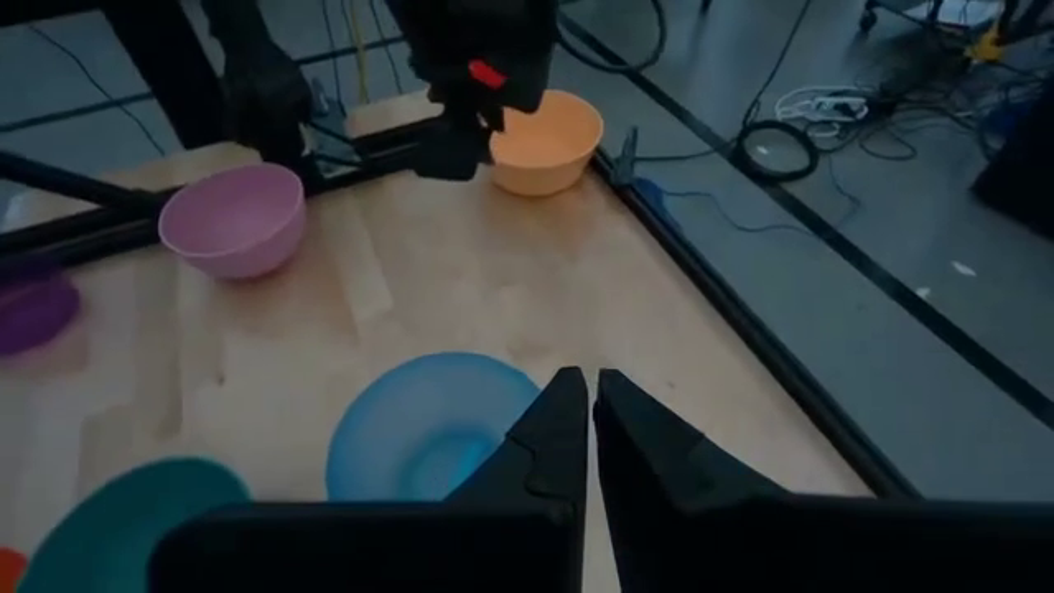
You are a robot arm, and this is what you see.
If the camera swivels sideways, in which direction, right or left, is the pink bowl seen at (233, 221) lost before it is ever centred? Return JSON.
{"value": "right"}
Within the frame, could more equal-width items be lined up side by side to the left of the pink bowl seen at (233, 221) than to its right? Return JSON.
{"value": "no"}
